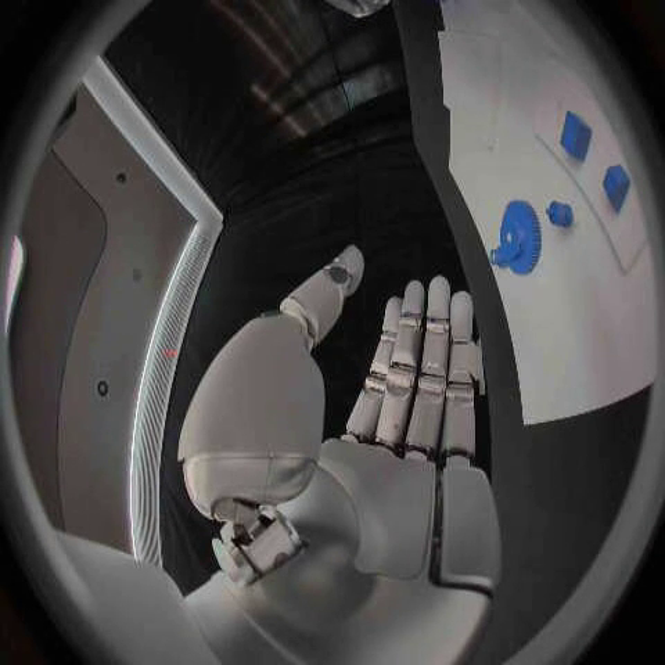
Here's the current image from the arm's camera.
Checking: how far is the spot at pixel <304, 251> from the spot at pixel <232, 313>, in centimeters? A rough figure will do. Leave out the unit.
63

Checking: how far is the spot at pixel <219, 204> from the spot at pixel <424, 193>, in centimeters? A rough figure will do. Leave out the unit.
185

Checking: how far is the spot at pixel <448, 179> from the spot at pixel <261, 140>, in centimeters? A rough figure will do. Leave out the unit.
125

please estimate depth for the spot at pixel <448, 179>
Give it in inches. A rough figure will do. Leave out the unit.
11

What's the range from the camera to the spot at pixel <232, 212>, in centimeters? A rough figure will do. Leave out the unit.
158

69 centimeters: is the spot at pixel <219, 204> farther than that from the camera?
Yes

